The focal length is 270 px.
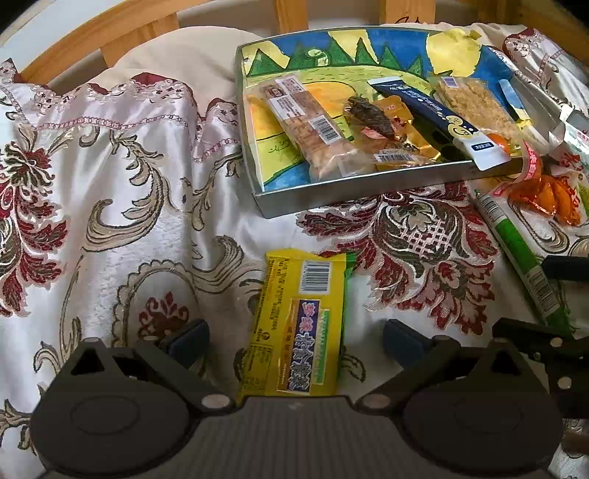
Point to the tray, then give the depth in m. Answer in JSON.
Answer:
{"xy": [361, 184], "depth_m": 0.188}

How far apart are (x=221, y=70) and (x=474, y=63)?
35.9 cm

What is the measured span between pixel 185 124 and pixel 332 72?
0.604 feet

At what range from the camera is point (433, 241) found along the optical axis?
176 mm

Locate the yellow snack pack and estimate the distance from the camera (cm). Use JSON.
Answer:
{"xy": [300, 324], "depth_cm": 14.6}

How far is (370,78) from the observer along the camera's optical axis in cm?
26.5

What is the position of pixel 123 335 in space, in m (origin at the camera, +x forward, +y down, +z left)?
(0.118, 0.042, 0.091)

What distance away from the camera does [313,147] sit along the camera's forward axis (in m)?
0.20

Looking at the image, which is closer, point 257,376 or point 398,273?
point 257,376

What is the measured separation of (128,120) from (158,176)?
0.321ft

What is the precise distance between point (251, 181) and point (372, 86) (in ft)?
0.64

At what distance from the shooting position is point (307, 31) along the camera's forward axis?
26.9 cm

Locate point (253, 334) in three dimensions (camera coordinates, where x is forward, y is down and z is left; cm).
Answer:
(14.7, 4.4, 2.4)

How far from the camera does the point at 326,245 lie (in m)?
0.18

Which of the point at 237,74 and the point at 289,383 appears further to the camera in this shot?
the point at 237,74

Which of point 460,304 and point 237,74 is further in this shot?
point 237,74

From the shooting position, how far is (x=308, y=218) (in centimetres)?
20.0

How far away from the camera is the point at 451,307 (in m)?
0.15

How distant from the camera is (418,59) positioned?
10.79 inches
